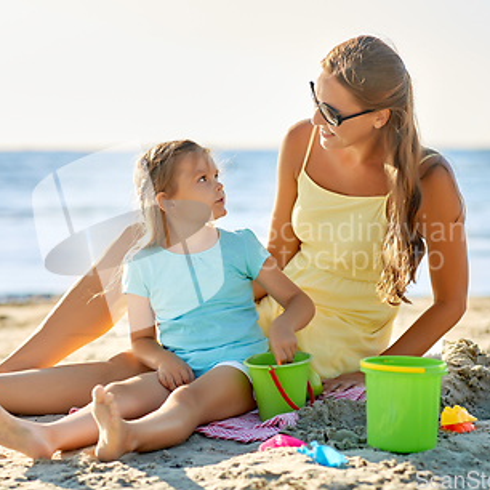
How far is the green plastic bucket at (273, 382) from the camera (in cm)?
277.7
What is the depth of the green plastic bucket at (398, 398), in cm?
233.2
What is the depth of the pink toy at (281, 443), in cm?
250.0
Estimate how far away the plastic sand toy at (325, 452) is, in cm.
226.6
